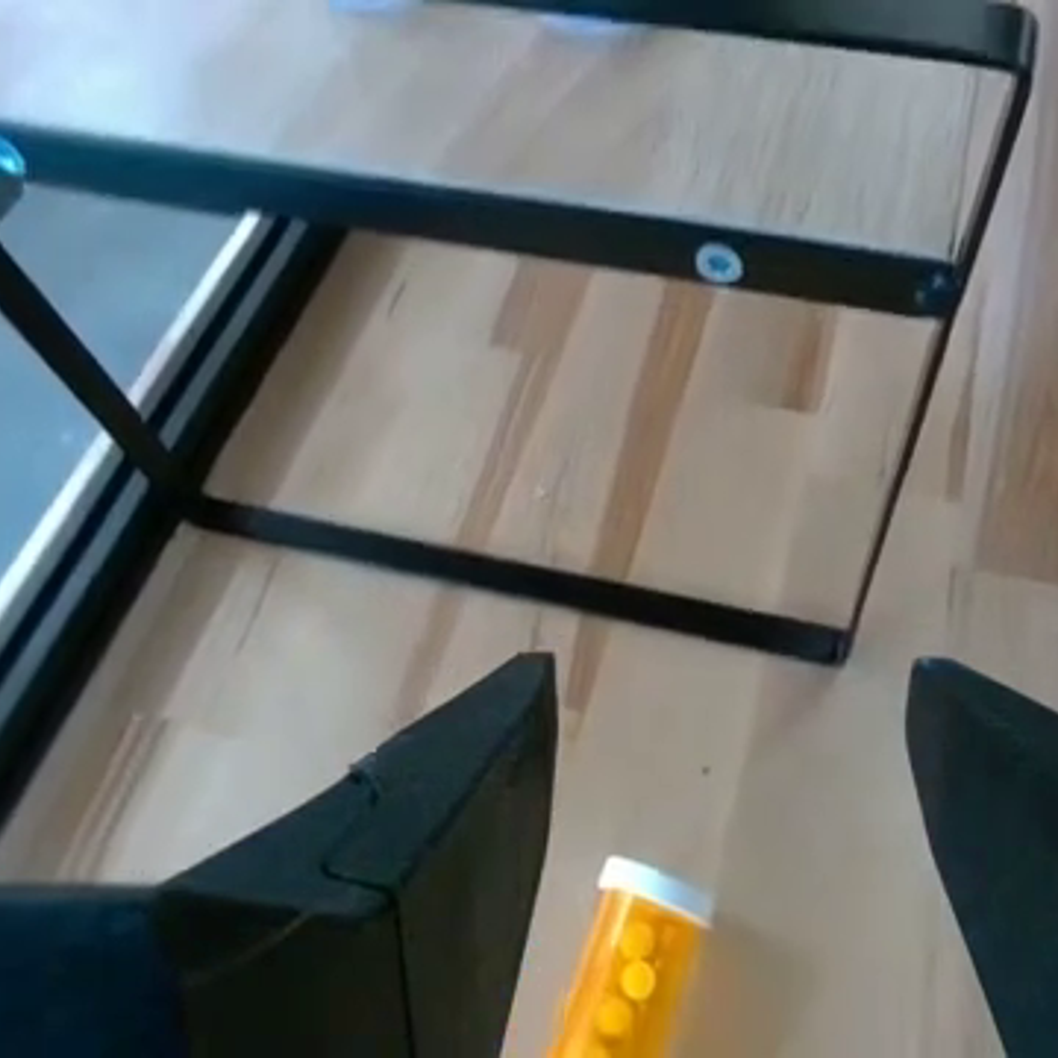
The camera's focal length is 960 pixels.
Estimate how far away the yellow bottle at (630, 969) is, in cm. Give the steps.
Physical size ≈ 2.4 cm
Endpoints: (584, 956), (686, 985)
Size in the image = √((686 - 584)² + (985 - 956)²) = 106 px
Depth = focal length × physical size / size in the image = 960 × 2.4 / 106 = 21.7 cm
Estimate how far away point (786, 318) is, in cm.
31.8
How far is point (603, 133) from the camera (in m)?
0.150
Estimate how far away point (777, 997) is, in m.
0.215
